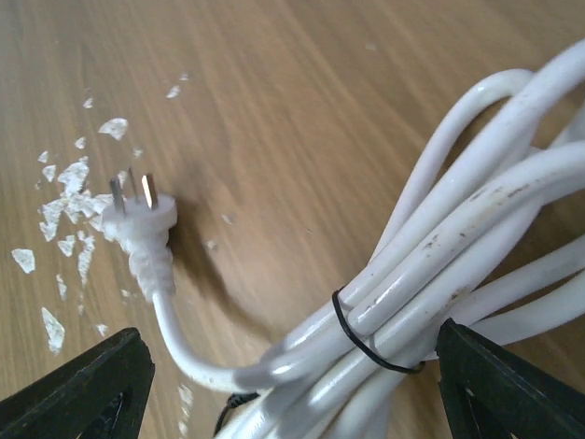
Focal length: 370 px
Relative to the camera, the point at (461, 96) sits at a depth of 0.12 metres.
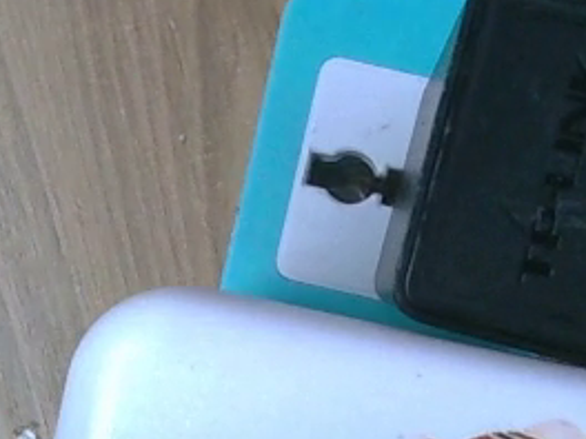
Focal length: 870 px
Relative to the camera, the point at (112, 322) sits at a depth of 0.08 metres.
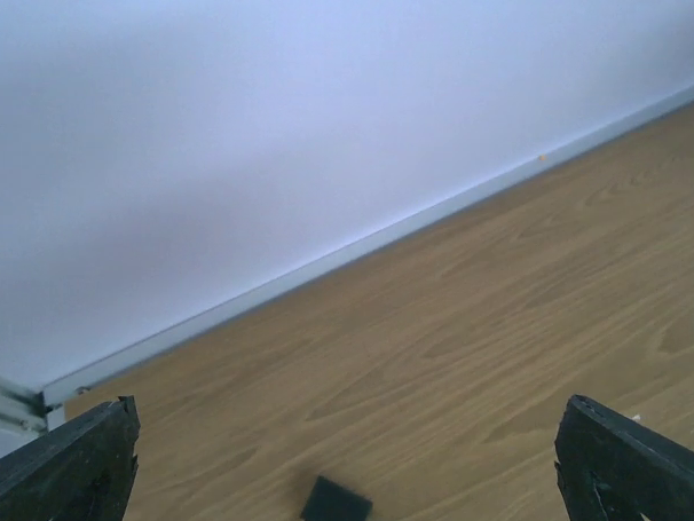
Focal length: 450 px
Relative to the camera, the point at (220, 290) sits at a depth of 0.47 metres.
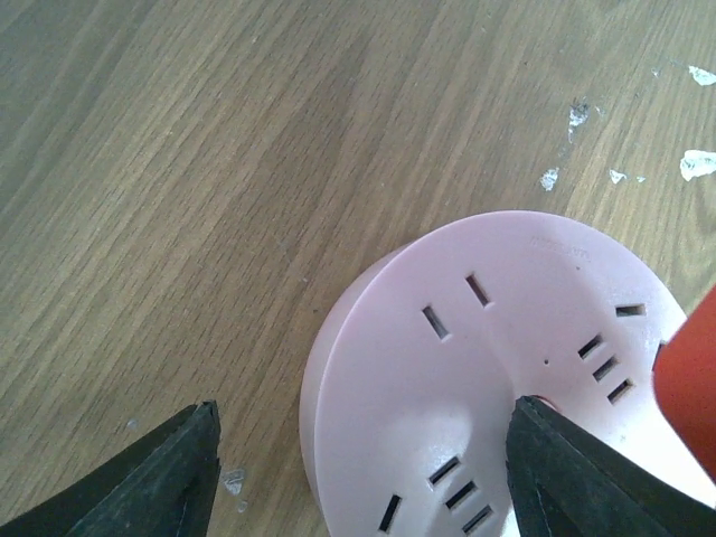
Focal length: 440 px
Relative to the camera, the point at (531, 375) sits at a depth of 0.10 metres.
